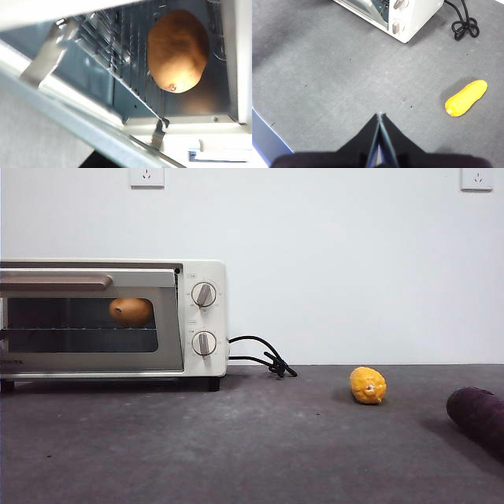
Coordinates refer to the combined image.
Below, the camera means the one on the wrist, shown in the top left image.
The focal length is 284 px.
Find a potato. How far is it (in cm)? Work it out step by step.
Location: (177, 51)
Endpoints: (146, 51), (209, 51)
Apparent size = 209 - 146 = 63 px
Real size ~ 5.9 cm
Depth = focal length * real size / apparent size = 284 * 5.9 / 63 = 26.6 cm
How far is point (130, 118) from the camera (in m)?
0.394
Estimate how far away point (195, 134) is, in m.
0.350
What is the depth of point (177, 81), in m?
0.266
